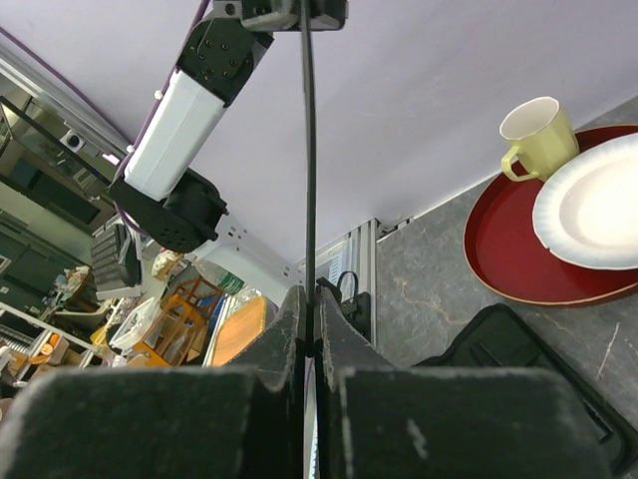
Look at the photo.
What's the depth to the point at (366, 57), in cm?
Its depth is about 66.8 centimeters.
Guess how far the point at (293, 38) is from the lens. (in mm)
Around 657 millimeters.
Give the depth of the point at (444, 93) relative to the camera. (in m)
I'd say 0.696 meters.
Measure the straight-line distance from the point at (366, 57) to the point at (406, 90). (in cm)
Around 9.3 centimeters.
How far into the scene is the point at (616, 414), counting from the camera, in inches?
Somewhere near 14.5 inches.
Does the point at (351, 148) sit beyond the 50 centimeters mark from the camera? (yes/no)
yes
